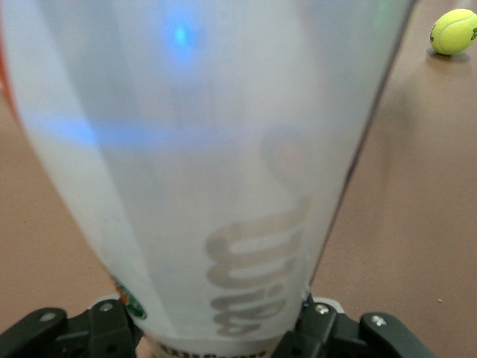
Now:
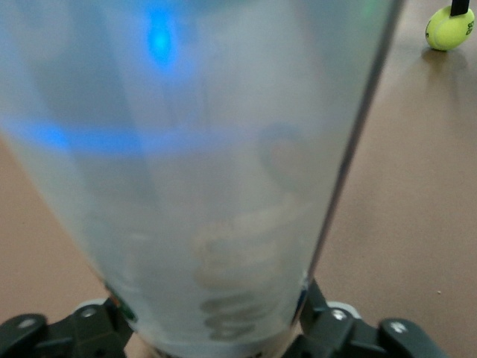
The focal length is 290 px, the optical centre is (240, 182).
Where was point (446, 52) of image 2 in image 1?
[450, 57]
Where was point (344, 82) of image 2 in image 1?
[349, 88]
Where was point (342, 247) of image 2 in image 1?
[343, 254]
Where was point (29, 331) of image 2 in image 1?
on the gripper
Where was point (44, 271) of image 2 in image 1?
[48, 272]
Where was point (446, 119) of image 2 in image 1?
[449, 125]
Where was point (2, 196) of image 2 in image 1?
[7, 196]
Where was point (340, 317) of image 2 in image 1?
on the gripper
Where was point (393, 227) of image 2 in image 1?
[394, 234]
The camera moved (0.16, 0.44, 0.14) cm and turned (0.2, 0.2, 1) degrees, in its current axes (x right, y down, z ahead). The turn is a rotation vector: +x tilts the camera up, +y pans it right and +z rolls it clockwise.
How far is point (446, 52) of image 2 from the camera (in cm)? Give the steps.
In image 1: (450, 57)
Lens distortion: small
With the camera's turn undone = (450, 57) rotated by (-0.2, -0.2, -1) degrees = (446, 55)
Parallax in y = 55 - 52 = 3 px, too small to triangulate
Depth ≈ 50.6 cm
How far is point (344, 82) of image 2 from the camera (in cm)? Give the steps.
In image 1: (349, 88)
Lens distortion: small
With the camera's turn undone = (349, 88) rotated by (-0.2, -0.2, -1) degrees = (346, 87)
Parallax in y = 87 - 82 = 5 px, too small to triangulate
Depth ≈ 26.1 cm
